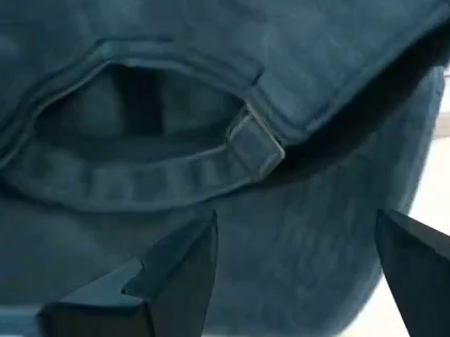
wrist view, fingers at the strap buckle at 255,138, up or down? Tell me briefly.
Up, toward the strap buckle at 255,138.
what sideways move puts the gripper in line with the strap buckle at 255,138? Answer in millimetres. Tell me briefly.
16 mm left.
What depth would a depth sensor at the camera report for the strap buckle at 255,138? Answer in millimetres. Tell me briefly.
Depth: 126 mm.
